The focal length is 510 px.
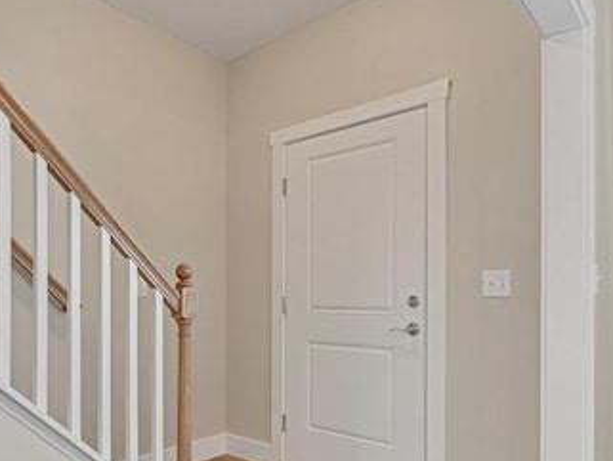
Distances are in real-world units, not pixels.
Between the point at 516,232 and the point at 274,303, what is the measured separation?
1.38 m

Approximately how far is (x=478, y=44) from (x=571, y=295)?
1.26m

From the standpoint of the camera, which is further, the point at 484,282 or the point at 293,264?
the point at 293,264

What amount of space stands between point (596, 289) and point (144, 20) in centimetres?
261

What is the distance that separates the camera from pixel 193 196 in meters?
3.15

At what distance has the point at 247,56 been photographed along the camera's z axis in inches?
133

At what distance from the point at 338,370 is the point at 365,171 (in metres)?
1.08

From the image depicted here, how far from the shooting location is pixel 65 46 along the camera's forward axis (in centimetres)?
259

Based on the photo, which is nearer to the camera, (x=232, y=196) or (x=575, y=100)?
(x=575, y=100)

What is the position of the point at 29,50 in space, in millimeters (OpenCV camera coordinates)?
(-1345, -857, 2435)

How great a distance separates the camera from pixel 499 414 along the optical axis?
226 centimetres

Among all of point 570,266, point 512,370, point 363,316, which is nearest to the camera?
point 570,266

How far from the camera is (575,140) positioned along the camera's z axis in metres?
1.86

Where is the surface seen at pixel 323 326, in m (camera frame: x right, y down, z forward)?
(0.09, 0.55, 2.85)

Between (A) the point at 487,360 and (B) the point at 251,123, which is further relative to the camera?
(B) the point at 251,123

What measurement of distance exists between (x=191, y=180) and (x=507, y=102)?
5.73 feet

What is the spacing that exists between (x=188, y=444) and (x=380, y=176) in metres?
1.64

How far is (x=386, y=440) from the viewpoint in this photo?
256cm

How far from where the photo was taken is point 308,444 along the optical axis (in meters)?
2.81

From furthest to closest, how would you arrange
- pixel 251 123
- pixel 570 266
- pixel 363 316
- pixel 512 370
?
pixel 251 123
pixel 363 316
pixel 512 370
pixel 570 266

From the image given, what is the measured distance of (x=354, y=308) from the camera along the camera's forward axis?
276cm

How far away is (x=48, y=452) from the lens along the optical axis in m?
1.26

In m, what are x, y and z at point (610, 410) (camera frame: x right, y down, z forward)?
(1.23, 0.75, 2.19)
